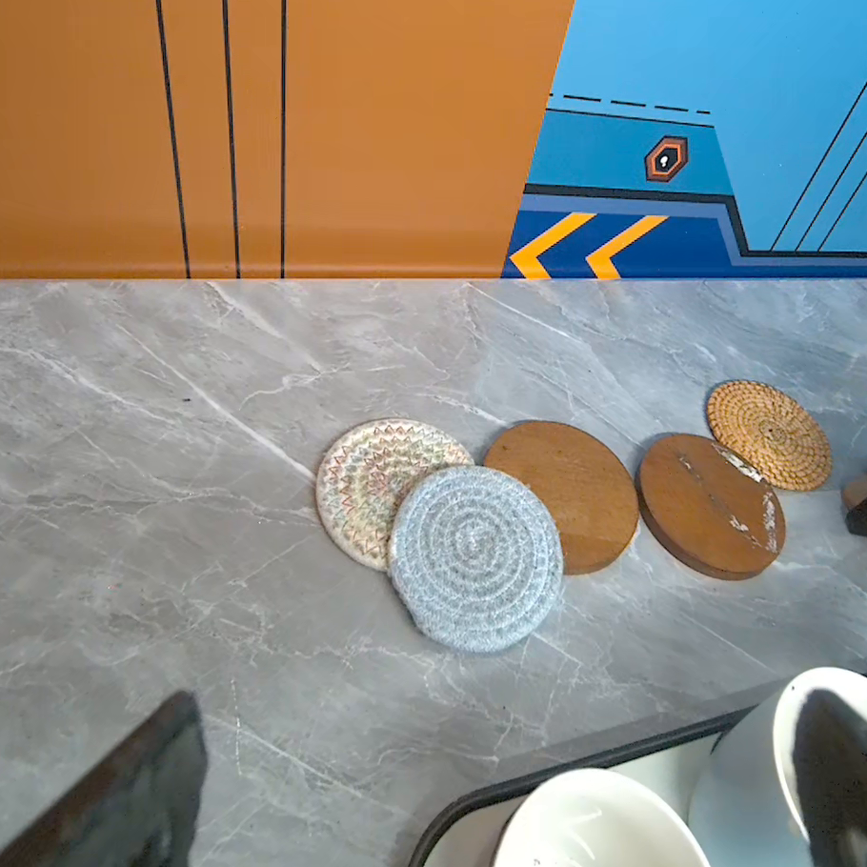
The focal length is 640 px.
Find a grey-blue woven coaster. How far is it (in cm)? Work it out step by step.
Pixel: (477, 552)
Edges: (475, 467), (475, 652)
Apparent size = 652 - 467 = 185 px
Actual size: about 10.6 cm
Depth = focal length * actual size / apparent size = 640 * 10.6 / 185 = 36.7 cm
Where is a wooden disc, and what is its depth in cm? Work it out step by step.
Pixel: (554, 456)
Edges: (523, 424), (620, 554)
Apparent size = sqrt((620 - 523)^2 + (554 - 424)^2) = 162 px
Actual size: about 10.7 cm
Depth = focal length * actual size / apparent size = 640 * 10.7 / 162 = 42.3 cm
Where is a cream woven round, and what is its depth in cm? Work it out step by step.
Pixel: (388, 453)
Edges: (333, 539), (425, 424)
Apparent size = sqrt((425 - 333)^2 + (539 - 424)^2) = 147 px
Actual size: about 9.8 cm
Depth = focal length * actual size / apparent size = 640 * 9.8 / 147 = 42.7 cm
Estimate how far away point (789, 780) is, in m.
0.25
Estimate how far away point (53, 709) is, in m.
0.29
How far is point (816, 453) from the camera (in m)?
0.53
